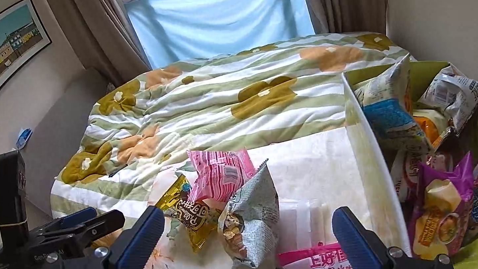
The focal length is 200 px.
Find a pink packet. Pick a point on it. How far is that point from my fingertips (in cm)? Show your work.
Where the fingertips would meet: at (248, 206), depth ≈ 12.9 cm
Pink packet: at (223, 172), depth ≈ 28.6 cm
Forward = object depth - fingertip depth = 28.6 - 12.9 = 15.7 cm
Right of the fingertips ≈ -3.5 cm
Down from the fingertips ≈ -0.5 cm
Distance = sqrt(forward^2 + right^2 + down^2) = sqrt(15.7^2 + (-3.5)^2 + (-0.5)^2) = 16.1 cm
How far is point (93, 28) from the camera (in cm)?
88.9
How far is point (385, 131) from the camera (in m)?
0.196
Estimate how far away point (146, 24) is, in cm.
114.2
